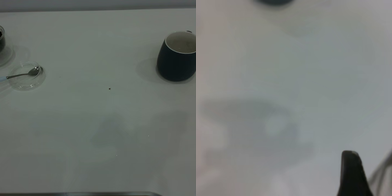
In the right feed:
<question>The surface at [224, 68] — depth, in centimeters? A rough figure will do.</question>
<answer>37 cm.</answer>
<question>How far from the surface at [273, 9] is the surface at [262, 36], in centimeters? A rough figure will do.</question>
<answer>5 cm.</answer>
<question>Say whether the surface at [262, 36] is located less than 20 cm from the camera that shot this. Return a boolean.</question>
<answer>False</answer>
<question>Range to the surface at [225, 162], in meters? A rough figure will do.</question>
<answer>0.37 m.</answer>
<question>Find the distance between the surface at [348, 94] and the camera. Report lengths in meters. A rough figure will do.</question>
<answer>0.44 m.</answer>
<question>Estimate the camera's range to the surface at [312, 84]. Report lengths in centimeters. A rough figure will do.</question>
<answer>42 cm.</answer>
